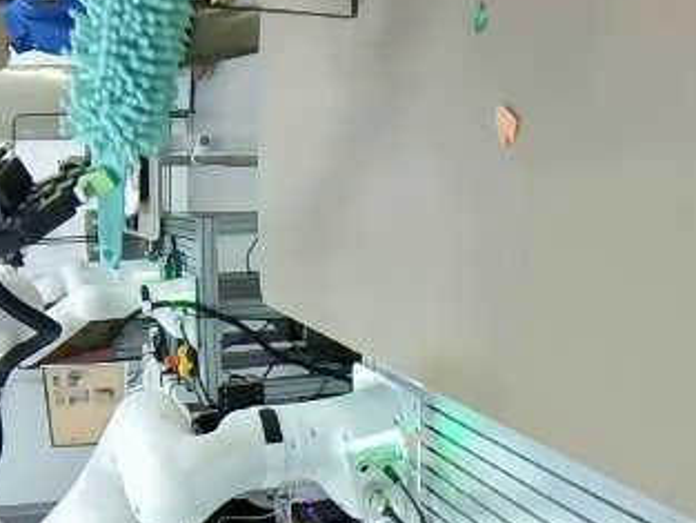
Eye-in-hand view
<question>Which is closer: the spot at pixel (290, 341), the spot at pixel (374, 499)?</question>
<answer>spot at pixel (374, 499)</answer>
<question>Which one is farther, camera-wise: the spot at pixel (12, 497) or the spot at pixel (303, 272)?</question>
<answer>spot at pixel (12, 497)</answer>
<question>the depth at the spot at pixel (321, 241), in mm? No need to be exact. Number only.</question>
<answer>995</answer>
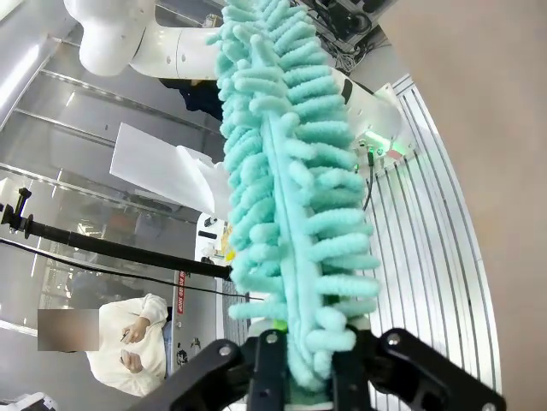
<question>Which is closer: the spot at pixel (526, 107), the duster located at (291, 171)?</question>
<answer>duster located at (291, 171)</answer>
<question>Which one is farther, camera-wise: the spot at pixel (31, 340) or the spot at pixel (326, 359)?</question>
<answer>spot at pixel (31, 340)</answer>
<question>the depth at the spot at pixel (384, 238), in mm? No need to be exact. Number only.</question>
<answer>657</answer>
